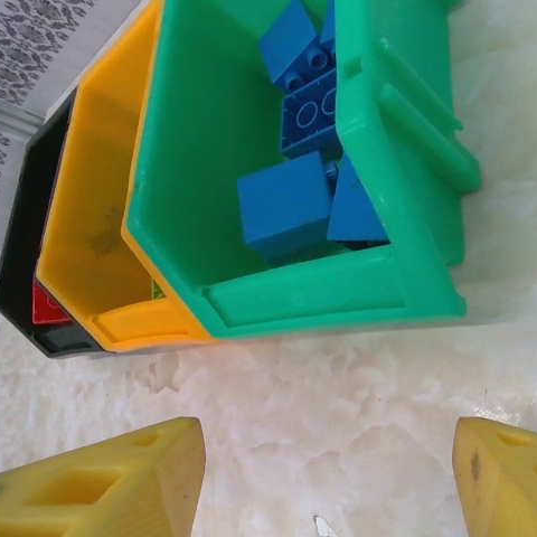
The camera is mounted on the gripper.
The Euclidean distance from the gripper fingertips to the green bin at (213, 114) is 171 millimeters.
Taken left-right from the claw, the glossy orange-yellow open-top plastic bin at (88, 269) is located 148 millimeters left.
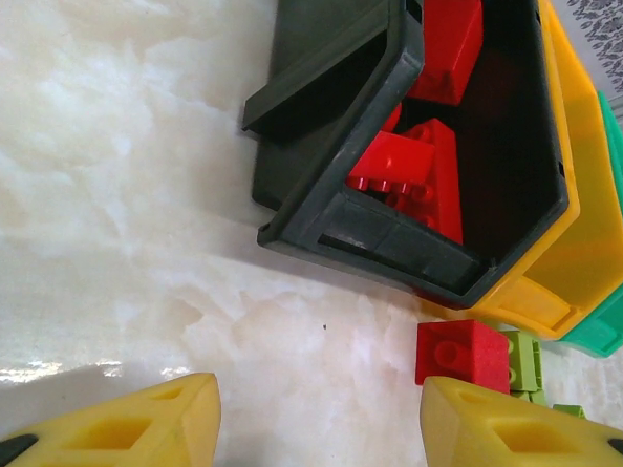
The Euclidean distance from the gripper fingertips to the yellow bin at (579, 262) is 246 millimeters.
